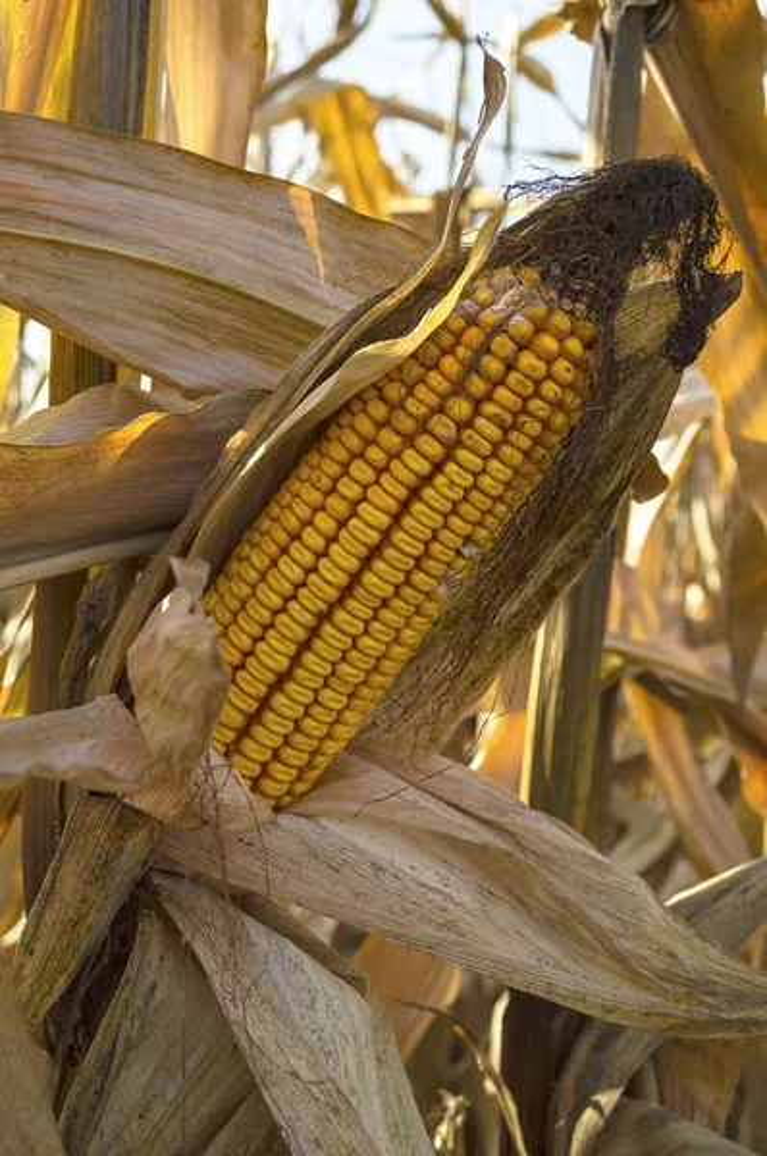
How wide must the gripper open to fit around the corn cob? Round it. -> About 5 centimetres across.
Depth of the corn cob from the viewer? Round it. -> About 56 centimetres.
